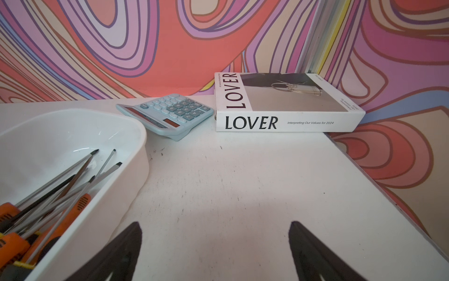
[INFO] Cam-frame fingertip up/down to face the box near column 262, row 101: Up
[INFO] fingertip plane to the box near column 262, row 101: 23.7 cm
[INFO] sideways offset of the box near column 262, row 101 from fingertips: Right 8.1 cm
